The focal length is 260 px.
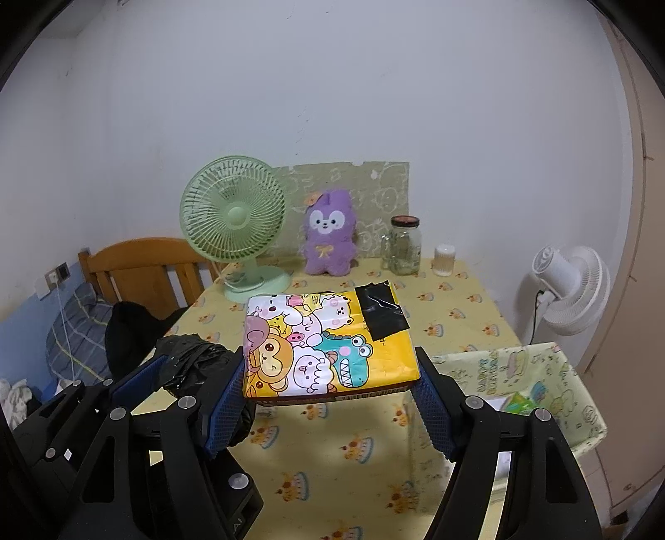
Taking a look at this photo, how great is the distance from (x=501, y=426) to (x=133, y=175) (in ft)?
3.535

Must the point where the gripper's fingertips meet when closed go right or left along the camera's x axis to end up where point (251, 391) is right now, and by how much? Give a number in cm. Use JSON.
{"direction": "left", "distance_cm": 3.2}

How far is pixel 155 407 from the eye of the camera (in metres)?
0.295

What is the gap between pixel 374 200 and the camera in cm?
66.4

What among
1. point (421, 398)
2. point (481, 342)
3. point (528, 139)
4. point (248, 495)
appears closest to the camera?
point (248, 495)

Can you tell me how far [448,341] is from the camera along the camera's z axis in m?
0.400

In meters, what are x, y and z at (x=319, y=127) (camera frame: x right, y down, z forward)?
(-0.028, -0.414, 0.582)

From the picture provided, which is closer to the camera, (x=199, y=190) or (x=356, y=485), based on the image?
(x=356, y=485)

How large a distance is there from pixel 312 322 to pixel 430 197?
65.2 cm

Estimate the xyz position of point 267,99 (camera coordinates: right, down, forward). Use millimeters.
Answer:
(-170, -504, 550)

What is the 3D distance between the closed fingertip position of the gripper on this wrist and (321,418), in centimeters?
21.3

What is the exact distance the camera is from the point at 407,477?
0.688 feet

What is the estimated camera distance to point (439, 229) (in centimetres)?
67.6

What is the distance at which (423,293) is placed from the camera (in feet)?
1.780

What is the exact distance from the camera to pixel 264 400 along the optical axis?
0.303 ft

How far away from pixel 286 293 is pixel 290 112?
18.90 inches

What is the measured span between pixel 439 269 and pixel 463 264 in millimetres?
112

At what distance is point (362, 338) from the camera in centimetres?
10.3

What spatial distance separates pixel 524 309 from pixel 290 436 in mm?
920

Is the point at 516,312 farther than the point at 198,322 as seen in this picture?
Yes

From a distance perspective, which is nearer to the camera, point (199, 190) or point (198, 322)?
point (199, 190)

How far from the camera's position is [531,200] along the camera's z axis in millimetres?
583

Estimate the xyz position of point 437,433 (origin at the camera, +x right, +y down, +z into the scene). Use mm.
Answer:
(36, 50, 70)

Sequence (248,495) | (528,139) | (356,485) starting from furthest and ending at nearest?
1. (528,139)
2. (356,485)
3. (248,495)

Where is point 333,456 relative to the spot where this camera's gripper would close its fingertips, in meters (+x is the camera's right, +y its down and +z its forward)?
(0.002, 0.158, 0.115)

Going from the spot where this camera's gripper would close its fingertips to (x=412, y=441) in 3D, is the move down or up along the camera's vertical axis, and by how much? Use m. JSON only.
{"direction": "down", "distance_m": 0.139}

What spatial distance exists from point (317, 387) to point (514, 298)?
929 millimetres
